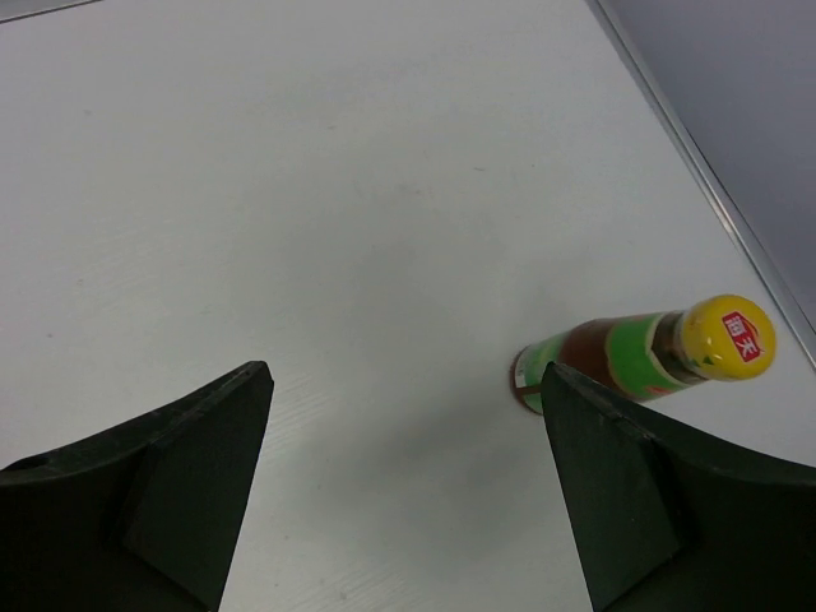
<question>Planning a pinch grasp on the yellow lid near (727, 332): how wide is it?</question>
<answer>1.3 inches</answer>
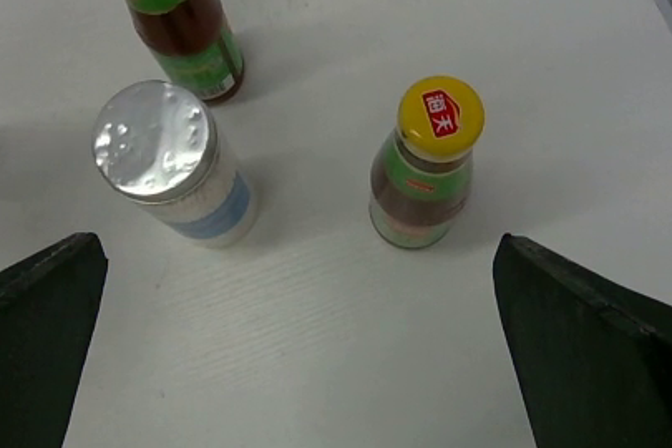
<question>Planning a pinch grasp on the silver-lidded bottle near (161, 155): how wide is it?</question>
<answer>2.0 inches</answer>
